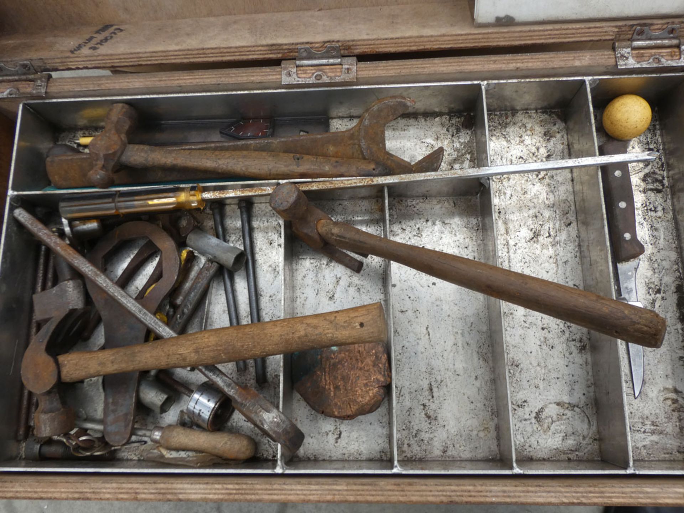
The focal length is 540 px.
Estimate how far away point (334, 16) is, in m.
0.534
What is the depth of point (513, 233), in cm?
53.2
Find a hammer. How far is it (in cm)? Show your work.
Position in the image: (470, 273)
Edge pixels: (273, 207), (664, 336)
Size in the image = √((664 − 273)² + (336 − 207)²) = 412 px
Real size ≈ 29.9 cm
Distance from the camera = focal length × real size / size in the image = 540 × 29.9 / 412 = 39.2 cm
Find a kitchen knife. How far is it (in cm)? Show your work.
Position in the image: (624, 241)
Edge pixels: (611, 139), (638, 395)
Size in the image = √((638 − 611)² + (395 − 139)²) = 257 px
Real size ≈ 23.7 cm
Distance from the camera = focal length × real size / size in the image = 540 × 23.7 / 257 = 49.8 cm
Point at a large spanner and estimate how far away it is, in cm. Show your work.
Position in the image: (207, 156)
Edge pixels: (46, 165), (442, 148)
Size in the image = √((442 − 46)² + (165 − 148)²) = 396 px
Real size ≈ 36.7 cm
Distance from the camera = focal length × real size / size in the image = 540 × 36.7 / 396 = 50.0 cm
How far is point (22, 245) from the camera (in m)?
0.522
